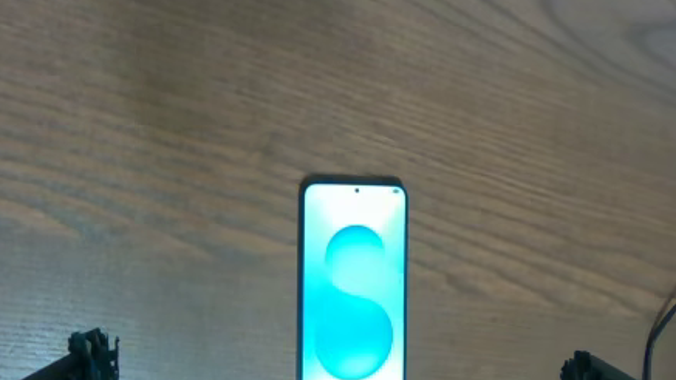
**Question:** How far back from the lens is the surface at (440, 356)? (Unit: millimeters) Tell me briefly.
**Answer:** I'd estimate 360 millimeters.

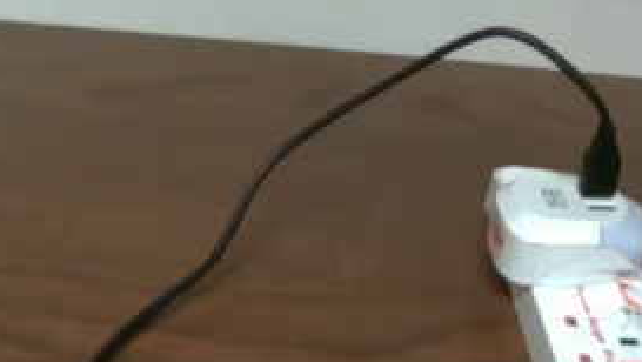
**Question:** How far back from the lens is the surface at (443, 172)? (Unit: millimeters) Tell me briefly.
**Answer:** I'd estimate 467 millimeters.

